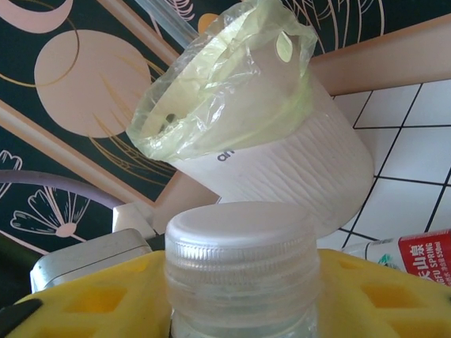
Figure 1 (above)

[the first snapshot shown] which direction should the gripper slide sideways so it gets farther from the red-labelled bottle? Left
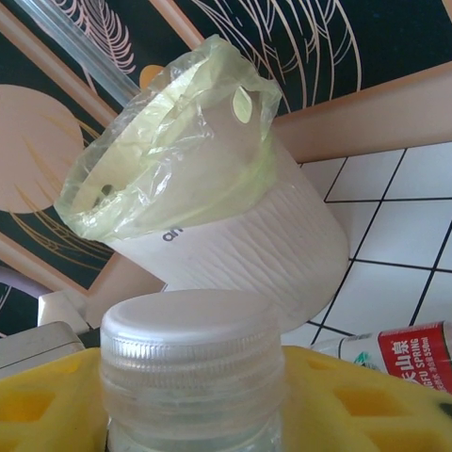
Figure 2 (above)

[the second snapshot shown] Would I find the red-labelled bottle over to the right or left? Right
